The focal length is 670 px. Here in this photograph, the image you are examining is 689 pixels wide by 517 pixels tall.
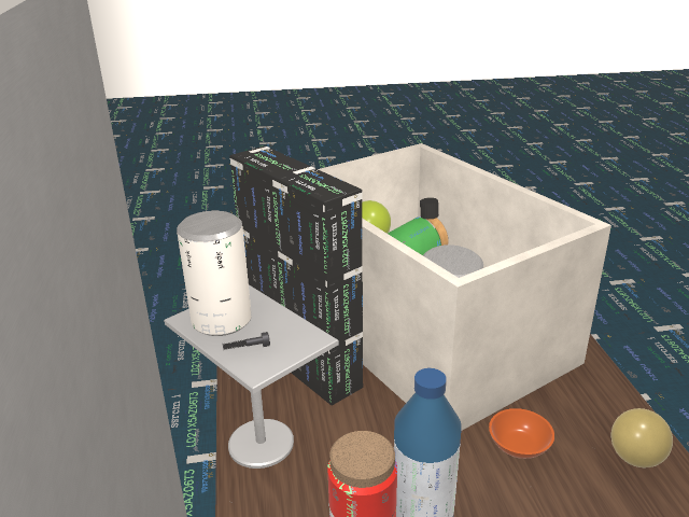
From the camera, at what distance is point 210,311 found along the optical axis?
704 mm

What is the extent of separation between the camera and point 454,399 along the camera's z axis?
794 millimetres

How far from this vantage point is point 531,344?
841 millimetres

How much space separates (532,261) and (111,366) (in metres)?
0.627

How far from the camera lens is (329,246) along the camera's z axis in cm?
76.4

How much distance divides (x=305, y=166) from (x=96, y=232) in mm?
356

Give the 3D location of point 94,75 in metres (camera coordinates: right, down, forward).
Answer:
(-0.395, -0.288, 1.066)

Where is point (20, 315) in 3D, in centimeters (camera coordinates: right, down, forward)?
(-30.8, 5.4, 64.5)

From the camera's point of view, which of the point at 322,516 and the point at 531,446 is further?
the point at 531,446

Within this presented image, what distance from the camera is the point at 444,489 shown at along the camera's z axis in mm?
658

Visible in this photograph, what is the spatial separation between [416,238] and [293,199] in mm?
296

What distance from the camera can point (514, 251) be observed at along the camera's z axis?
979 mm

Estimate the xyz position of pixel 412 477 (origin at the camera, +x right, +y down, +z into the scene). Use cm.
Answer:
(6.7, 21.5, 65.0)

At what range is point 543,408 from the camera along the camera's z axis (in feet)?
2.827

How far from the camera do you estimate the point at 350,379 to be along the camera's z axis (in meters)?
0.880

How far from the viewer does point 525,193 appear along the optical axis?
3.038ft

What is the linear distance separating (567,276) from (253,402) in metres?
0.414

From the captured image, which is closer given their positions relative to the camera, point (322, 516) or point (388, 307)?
point (322, 516)

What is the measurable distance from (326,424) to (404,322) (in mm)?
165

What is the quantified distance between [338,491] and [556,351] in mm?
402

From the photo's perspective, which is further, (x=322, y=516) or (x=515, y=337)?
(x=515, y=337)
